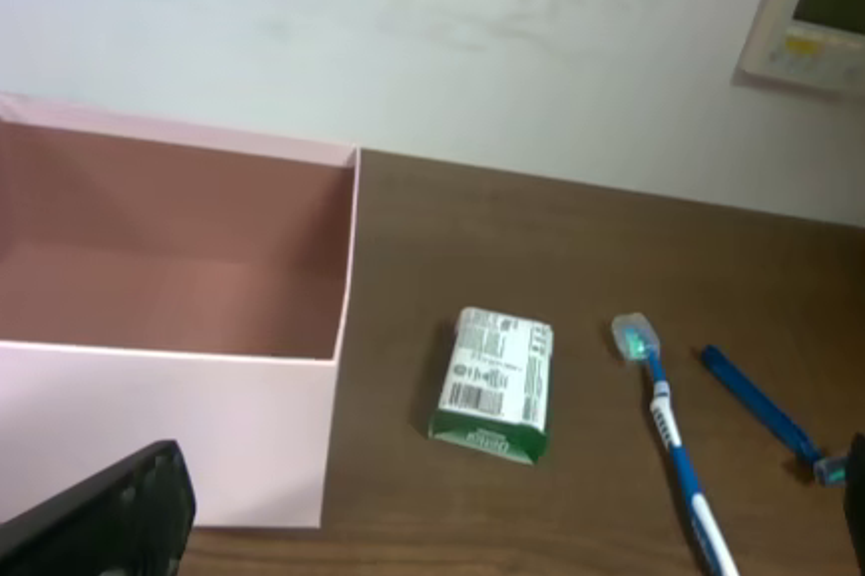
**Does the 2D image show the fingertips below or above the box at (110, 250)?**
Below.

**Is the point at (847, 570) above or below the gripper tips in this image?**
Below.

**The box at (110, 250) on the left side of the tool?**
Yes.

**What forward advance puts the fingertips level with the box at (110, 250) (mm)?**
283

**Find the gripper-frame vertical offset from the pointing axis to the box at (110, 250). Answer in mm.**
down by 99

